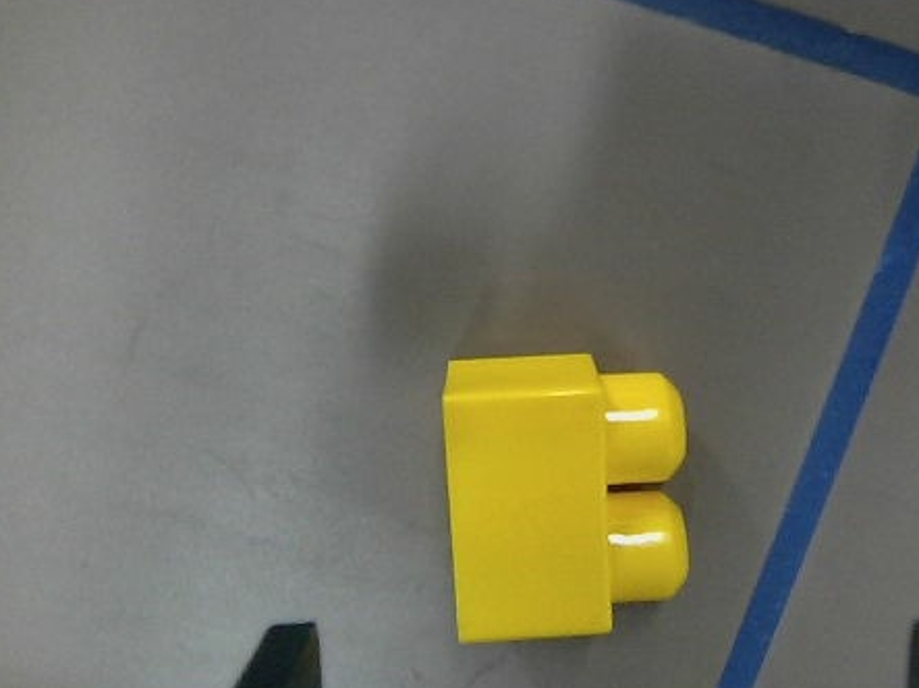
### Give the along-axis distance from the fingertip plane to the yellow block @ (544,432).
Still 2.4 in.

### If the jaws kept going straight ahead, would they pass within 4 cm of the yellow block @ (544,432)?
Yes

